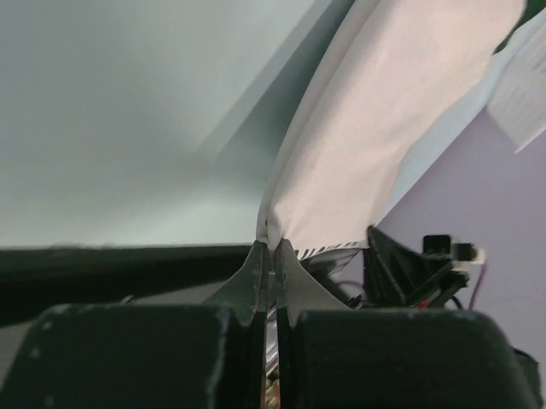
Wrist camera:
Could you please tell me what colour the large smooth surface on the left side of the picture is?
Pale grey-green
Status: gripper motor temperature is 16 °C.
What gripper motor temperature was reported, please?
16 °C
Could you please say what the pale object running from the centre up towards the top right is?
It is a piece of cream or pale pink cloth.
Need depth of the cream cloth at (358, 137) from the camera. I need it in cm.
19.0
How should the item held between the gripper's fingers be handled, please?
Grip it gently and avoid snagging it
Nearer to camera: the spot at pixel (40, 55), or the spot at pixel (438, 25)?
spot at pixel (40, 55)
